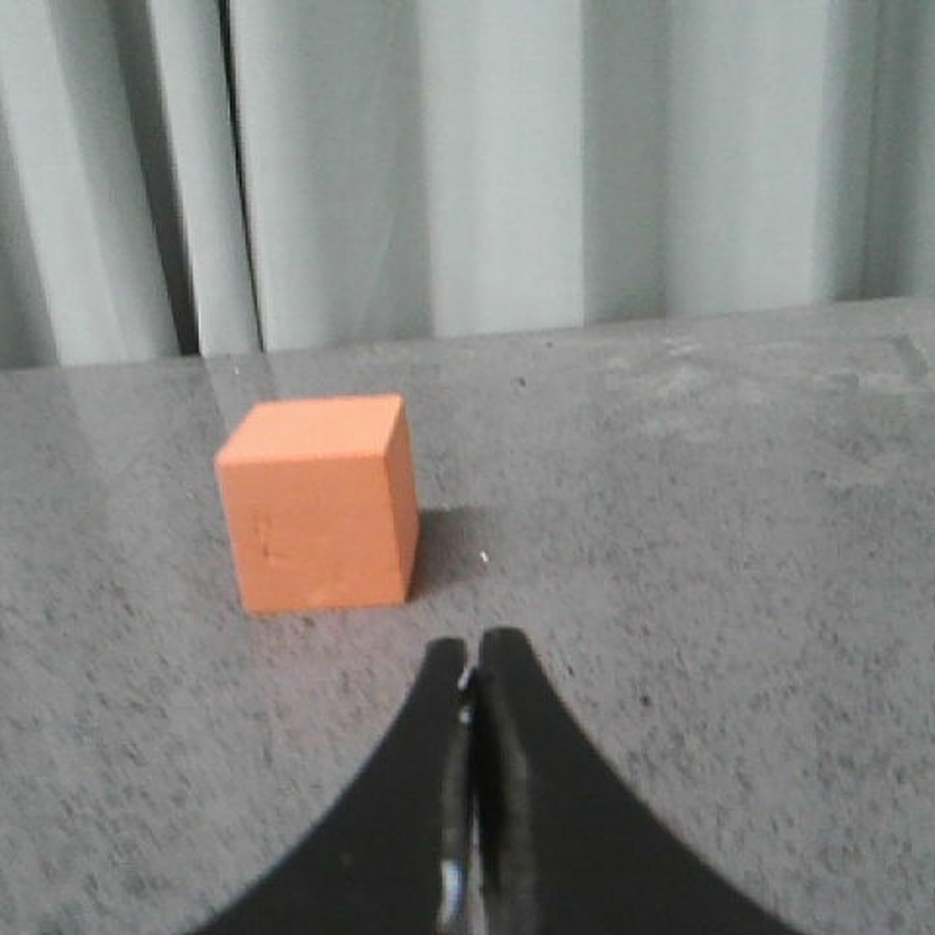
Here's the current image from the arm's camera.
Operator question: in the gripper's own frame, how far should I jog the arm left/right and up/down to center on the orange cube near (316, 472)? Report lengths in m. left by 0.059, then down by 0.055
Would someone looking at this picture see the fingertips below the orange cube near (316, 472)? yes
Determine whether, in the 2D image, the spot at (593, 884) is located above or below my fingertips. below
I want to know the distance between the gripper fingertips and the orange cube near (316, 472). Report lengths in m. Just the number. 0.225
